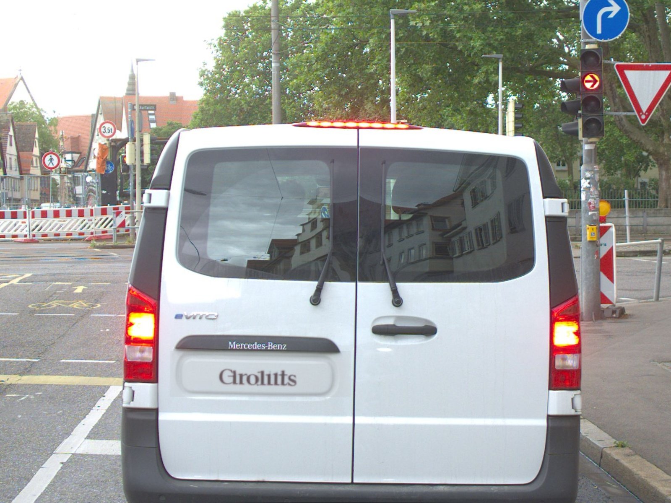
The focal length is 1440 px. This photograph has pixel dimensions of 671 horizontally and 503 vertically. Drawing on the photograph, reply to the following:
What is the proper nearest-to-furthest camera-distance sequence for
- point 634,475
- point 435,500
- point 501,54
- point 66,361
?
point 435,500, point 634,475, point 66,361, point 501,54

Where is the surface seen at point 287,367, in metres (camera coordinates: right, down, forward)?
(-0.18, 0.44, 5.47)

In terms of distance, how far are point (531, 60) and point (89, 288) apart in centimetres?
2928

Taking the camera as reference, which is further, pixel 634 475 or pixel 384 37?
pixel 384 37

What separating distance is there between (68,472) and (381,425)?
11.1 ft

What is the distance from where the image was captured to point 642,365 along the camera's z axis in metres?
13.3

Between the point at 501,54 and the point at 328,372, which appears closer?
the point at 328,372

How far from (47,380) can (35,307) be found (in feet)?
23.5

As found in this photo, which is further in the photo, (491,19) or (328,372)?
(491,19)

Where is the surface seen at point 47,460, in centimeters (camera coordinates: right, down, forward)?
(-173, 125, 865)

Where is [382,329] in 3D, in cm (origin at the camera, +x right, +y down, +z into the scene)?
(18, 29, 543)

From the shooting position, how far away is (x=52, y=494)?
25.2 ft

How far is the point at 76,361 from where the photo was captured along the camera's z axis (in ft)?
44.1

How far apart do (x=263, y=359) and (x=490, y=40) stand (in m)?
36.4

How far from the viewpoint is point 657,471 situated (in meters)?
8.04

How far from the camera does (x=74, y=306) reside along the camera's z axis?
63.0 ft

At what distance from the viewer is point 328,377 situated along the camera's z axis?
5.42 meters

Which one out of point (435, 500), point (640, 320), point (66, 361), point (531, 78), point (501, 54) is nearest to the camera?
point (435, 500)

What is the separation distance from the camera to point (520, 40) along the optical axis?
4224cm

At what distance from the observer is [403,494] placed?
17.9 feet

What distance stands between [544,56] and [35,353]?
1467 inches

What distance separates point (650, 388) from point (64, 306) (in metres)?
9.80

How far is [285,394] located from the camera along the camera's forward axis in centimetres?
543
